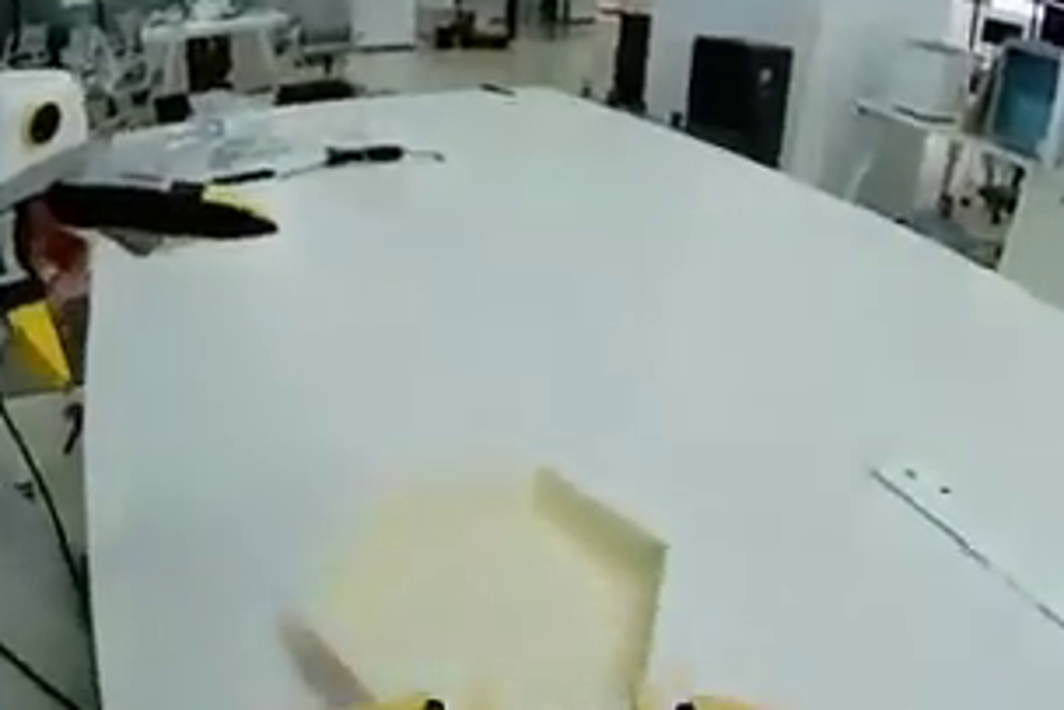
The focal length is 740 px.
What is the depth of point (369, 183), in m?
1.143
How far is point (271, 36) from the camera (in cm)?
503.5
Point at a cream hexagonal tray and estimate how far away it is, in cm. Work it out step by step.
Position in the image: (512, 589)
Edges: (339, 554), (649, 629)
Size in pixels = sqrt((649 - 339)**2 + (629 - 554)**2) = 319 px
True size ~ 19.3 cm
Depth = focal length * true size / size in pixels = 740 * 19.3 / 319 = 44.8 cm
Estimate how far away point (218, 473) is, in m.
0.517
